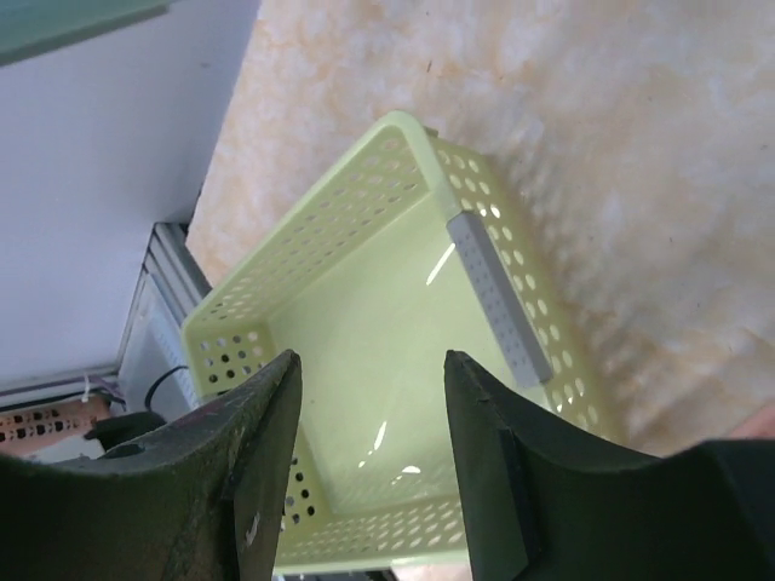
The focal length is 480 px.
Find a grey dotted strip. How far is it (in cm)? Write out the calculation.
Location: (528, 363)
Edges: (458, 215), (538, 384)
Size in pixels = sqrt((538 - 458)^2 + (384 - 215)^2) = 187 px
Real size: about 7.9 cm
Distance = focal length * real size / size in pixels = 480 * 7.9 / 187 = 20.3 cm
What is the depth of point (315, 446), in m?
0.428
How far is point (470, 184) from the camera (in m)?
0.244
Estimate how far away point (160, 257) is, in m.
0.607
